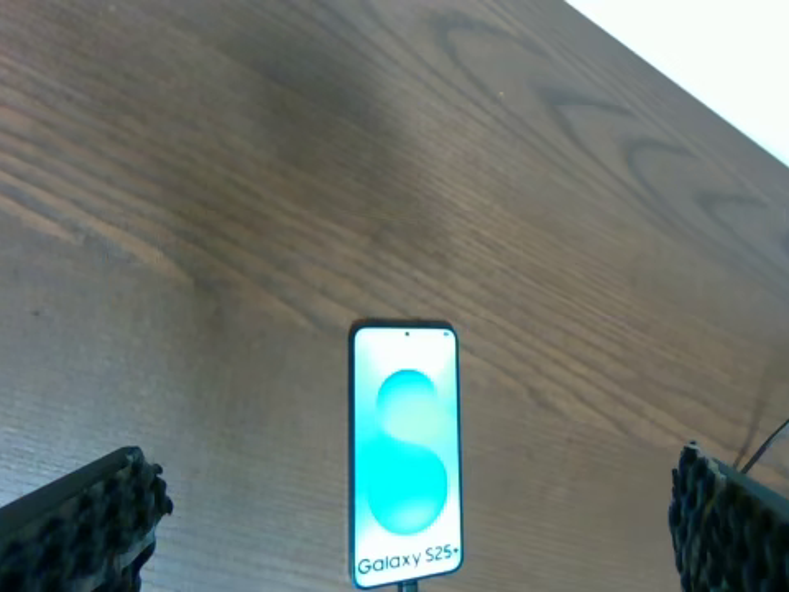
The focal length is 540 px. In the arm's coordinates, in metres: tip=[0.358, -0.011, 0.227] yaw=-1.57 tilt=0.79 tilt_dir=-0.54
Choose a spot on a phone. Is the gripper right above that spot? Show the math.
Phone: pixel (405, 405)
Spot straight below the gripper: (228, 428)
Error right in the image: about 0.105 m
Error up in the image: about 0.013 m
Image right, in the arm's axes = (cos(yaw), sin(yaw)) = (cos(-1.57), sin(-1.57)) = (0.001, -1.000)
Image up, in the arm's axes = (-sin(yaw), cos(yaw)) = (1.000, 0.001)
Move = error right * image right + error up * image up = 0.105 * (0.001, -1.000) + 0.013 * (1.000, 0.001) = (0.013, -0.105) m
Goal = tip + move = (0.358, -0.011) + (0.013, -0.105) = (0.371, -0.116) m
Length of the move = sqrt(0.013^2 + (-0.105)^2) = 0.106 m
Lined up (within 0.02 m)? 0.106 >= 0.02, so no
